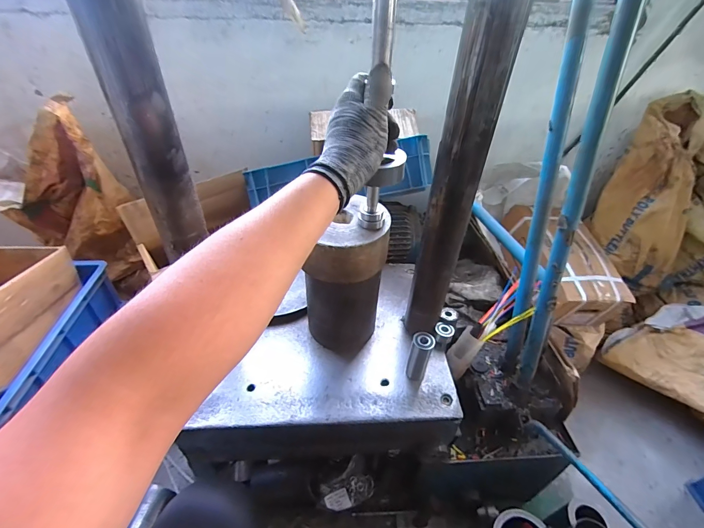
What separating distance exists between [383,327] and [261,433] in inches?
11.26

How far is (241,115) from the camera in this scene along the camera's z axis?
0.997 m

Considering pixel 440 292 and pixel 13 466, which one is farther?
pixel 440 292

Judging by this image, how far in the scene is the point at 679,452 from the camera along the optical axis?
972mm

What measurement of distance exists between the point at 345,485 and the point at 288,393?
35.6 centimetres

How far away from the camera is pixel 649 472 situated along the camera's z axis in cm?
91.3

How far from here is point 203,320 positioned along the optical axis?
9.55 inches

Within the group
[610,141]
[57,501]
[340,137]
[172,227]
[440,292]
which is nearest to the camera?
[57,501]

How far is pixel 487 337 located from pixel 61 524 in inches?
25.10

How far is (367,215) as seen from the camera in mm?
495

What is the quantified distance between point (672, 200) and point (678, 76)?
38.4cm

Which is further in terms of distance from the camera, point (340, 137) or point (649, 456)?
point (649, 456)

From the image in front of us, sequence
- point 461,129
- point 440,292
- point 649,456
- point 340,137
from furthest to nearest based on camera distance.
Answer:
1. point 649,456
2. point 440,292
3. point 461,129
4. point 340,137

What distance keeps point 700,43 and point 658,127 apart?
268mm

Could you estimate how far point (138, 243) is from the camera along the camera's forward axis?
2.694ft

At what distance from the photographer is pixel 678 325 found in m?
1.100

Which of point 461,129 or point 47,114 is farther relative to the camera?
point 47,114

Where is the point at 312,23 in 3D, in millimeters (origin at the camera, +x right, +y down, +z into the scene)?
(-97, -593, 847)

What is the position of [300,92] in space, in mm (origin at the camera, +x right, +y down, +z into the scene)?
(-143, -479, 958)

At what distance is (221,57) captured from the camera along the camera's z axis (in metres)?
0.896

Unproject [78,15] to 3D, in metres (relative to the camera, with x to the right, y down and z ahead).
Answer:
(-0.263, -0.240, 0.332)

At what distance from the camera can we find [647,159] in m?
1.026

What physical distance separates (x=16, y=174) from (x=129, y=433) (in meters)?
1.135
